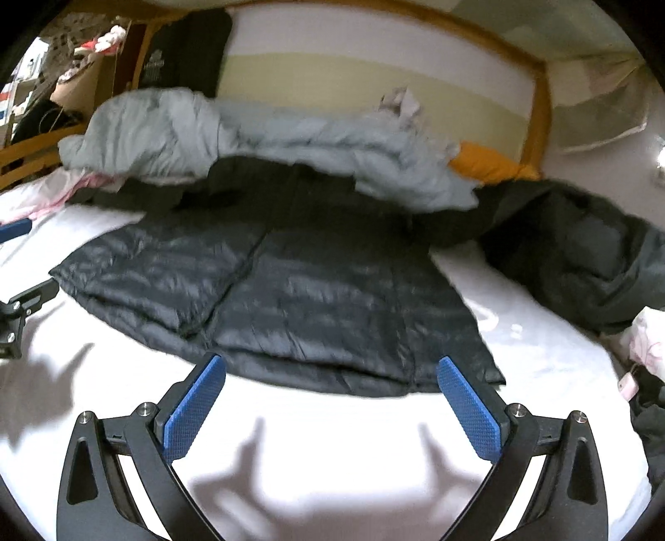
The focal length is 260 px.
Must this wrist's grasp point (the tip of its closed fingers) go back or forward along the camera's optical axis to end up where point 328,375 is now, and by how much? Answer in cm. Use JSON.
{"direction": "forward", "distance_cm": 5.0}

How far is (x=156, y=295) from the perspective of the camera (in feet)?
0.67

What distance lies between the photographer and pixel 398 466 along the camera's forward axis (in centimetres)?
13.0

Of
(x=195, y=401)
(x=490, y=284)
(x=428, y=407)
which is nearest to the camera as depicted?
(x=195, y=401)

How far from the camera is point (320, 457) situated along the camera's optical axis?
13.2cm

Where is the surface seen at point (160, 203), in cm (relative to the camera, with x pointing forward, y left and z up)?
(43.2, 36.0, 16.1)

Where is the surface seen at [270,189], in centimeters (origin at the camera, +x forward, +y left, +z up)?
(52.0, 13.4, 19.8)

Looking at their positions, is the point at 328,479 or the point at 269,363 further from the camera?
the point at 269,363

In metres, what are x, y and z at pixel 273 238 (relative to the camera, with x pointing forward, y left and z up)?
(0.342, 0.081, 0.058)

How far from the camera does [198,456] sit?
0.372 feet

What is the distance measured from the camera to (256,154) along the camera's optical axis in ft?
2.02

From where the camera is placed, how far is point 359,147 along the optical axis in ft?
2.10

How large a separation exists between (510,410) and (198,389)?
0.11m

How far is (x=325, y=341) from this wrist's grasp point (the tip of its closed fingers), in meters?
0.06

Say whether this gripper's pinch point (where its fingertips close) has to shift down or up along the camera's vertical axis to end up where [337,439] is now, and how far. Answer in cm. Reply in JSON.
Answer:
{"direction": "down", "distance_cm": 6.7}

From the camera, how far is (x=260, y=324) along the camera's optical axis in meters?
0.20

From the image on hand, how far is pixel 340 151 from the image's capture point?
2.138ft

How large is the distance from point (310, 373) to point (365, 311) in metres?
0.09

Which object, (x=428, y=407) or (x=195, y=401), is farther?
(x=428, y=407)

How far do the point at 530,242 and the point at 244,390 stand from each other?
1.603ft

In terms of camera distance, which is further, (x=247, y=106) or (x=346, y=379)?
(x=247, y=106)

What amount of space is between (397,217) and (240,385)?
42.0 centimetres

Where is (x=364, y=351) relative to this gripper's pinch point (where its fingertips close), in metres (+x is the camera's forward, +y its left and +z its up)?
(0.059, -0.024, -0.017)

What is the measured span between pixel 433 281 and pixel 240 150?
56.0 centimetres

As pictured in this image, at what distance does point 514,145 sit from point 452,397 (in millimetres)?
1296

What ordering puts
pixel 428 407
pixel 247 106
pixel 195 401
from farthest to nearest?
pixel 247 106
pixel 428 407
pixel 195 401

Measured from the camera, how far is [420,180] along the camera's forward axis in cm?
62.6
